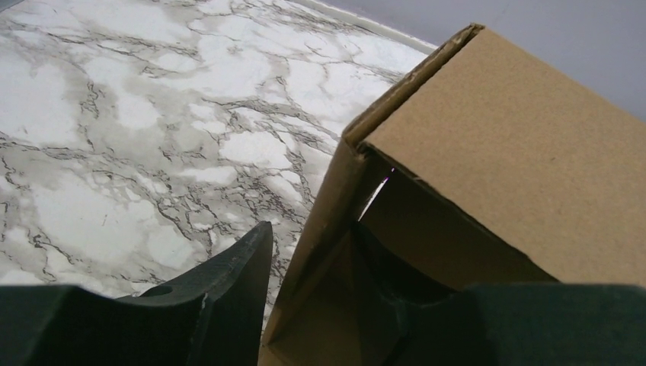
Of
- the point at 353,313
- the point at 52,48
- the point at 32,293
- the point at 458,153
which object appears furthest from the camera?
the point at 52,48

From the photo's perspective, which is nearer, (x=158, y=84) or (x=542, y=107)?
(x=542, y=107)

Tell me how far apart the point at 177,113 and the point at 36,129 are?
96mm

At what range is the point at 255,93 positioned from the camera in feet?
1.03

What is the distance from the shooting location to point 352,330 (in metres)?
0.21

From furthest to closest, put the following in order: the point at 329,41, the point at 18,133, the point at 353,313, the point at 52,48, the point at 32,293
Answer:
the point at 329,41
the point at 52,48
the point at 18,133
the point at 353,313
the point at 32,293

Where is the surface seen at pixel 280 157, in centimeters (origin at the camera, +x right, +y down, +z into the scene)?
(-3.8, -2.4, 27.6)

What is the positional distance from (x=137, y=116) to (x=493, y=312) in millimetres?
297

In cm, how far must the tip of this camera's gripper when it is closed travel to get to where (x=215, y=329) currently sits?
8.3

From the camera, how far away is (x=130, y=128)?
10.15 inches

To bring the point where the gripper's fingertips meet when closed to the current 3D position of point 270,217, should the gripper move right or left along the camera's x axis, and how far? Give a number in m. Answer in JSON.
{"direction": "left", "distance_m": 0.033}

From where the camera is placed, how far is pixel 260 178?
260 mm

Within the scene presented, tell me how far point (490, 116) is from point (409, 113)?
0.057 ft

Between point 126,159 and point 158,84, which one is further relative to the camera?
point 158,84

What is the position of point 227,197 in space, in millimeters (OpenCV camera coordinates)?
(-73, 8, 244)

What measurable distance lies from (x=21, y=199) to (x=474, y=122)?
0.27 metres

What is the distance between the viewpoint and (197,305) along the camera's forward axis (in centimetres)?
6.0

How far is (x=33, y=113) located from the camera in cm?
24.5

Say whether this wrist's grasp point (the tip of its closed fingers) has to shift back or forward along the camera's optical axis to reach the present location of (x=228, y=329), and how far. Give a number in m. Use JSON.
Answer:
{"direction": "back", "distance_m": 0.073}

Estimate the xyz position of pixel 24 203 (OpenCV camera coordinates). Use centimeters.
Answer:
(-19.2, 1.0, 20.8)

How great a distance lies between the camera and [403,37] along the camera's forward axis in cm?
43.9

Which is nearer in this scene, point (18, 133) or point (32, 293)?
point (32, 293)

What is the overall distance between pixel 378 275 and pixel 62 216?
0.22 meters

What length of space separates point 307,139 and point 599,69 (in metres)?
0.41

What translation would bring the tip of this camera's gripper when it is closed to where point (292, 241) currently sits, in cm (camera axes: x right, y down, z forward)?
(-1.6, 2.0, 8.7)

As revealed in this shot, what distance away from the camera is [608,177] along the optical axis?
0.06 meters

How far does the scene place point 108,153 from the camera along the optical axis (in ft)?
0.79
